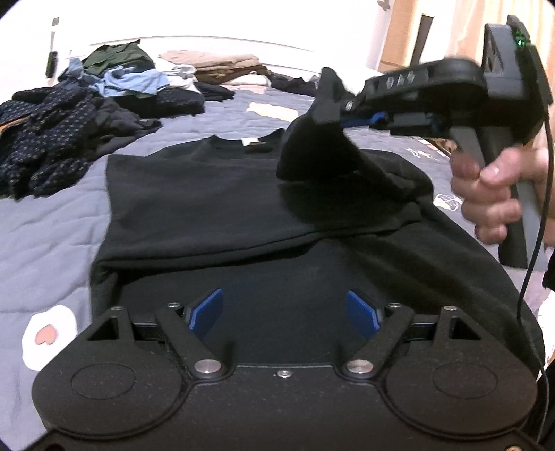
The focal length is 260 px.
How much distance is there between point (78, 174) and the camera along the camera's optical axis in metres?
0.33

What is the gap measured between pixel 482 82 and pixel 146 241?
30.8 cm

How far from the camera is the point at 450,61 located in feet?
0.36

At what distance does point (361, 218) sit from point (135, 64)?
87.8 centimetres

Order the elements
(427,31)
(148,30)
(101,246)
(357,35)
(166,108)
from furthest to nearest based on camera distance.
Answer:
1. (357,35)
2. (427,31)
3. (148,30)
4. (166,108)
5. (101,246)

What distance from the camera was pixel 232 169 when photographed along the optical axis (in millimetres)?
399

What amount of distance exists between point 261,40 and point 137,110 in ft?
4.28

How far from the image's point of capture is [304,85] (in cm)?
135.8

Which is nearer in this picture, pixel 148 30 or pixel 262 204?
pixel 262 204

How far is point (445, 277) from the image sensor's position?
28.4cm

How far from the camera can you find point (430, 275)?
284 mm

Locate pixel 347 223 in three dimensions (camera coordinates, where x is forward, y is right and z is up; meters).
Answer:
(0.326, 0.080, 0.007)

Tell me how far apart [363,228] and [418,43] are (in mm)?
2164

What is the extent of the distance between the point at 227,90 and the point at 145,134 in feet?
1.94

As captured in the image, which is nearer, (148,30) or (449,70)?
(449,70)

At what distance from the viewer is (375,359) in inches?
2.53

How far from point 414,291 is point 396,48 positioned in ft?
7.34

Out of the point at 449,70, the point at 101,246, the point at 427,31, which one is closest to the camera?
the point at 449,70

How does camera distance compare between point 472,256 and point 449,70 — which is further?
point 472,256

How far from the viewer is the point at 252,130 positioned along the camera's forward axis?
2.173 feet

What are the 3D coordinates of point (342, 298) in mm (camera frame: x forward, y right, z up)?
(239, 55, -66)

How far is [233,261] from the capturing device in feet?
0.86

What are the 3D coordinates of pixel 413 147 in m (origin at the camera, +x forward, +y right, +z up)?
(0.864, 0.486, 0.308)
